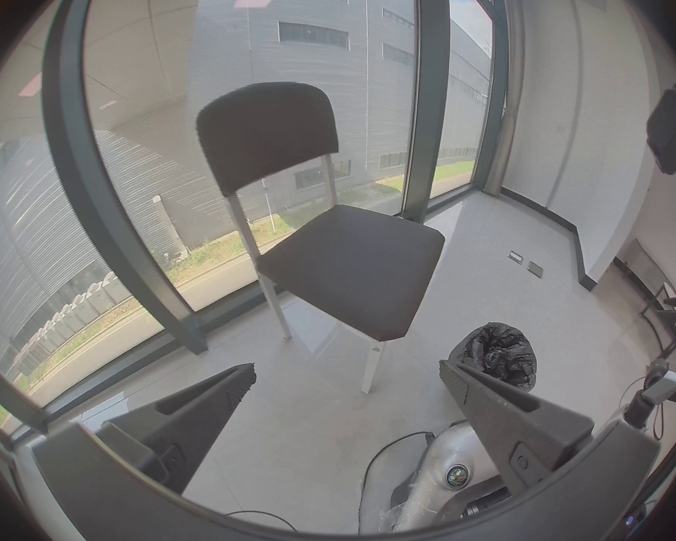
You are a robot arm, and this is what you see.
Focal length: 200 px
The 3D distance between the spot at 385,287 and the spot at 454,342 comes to 58.0 cm.
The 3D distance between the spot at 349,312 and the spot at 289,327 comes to 53.8 cm.
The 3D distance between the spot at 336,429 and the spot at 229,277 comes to 73.2 cm.
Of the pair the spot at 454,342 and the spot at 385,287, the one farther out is the spot at 454,342.
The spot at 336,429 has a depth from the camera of 51.3 cm.
